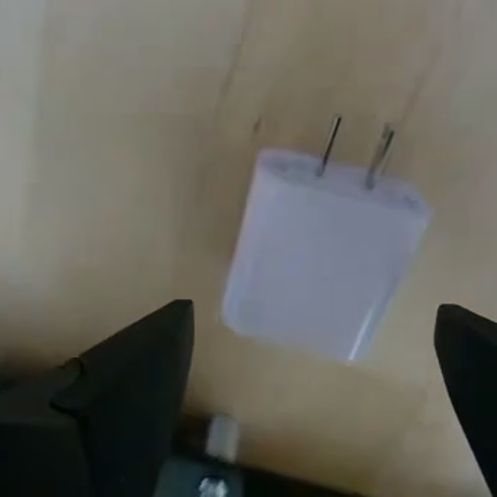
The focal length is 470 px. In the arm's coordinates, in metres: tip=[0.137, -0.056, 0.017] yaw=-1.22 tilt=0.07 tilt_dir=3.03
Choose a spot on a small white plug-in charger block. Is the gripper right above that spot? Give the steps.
Small white plug-in charger block: at (324, 255)
Spot straight below the gripper: (311, 310)
Error right in the picture ≈ 0.002 m
Error up in the picture ≈ 0.015 m
Picture right, in the arm's axes = (cos(yaw), sin(yaw)) = (cos(-1.22), sin(-1.22)) = (0.344, -0.939)
Picture up, in the arm's axes = (-sin(yaw), cos(yaw)) = (0.939, 0.344)
Move = error right · picture right + error up · picture up = 0.002 · (0.344, -0.939) + 0.015 · (0.939, 0.344) = (0.015, 0.003) m
New position = tip + move = (0.137, -0.056) + (0.015, 0.003) = (0.152, -0.053) m
Distance to move = √(0.015² + 0.003²) = 0.015 m
Lined up (within 0.02 m)? 0.015 < 0.02, so yes
